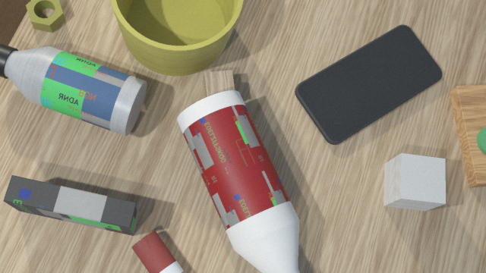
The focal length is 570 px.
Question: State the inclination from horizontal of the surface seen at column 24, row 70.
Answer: 35°

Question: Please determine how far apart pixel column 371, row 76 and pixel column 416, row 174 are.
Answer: 5 inches

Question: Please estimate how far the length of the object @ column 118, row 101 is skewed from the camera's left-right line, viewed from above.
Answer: 19°

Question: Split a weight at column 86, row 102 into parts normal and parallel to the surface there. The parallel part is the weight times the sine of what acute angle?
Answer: 39°

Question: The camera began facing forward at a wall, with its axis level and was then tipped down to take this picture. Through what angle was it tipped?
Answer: 72°

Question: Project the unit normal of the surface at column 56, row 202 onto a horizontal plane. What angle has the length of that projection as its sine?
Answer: 0°

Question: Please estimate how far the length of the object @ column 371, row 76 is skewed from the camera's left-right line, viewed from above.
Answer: 33°

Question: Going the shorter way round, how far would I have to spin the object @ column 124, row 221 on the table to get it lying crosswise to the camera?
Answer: 11°

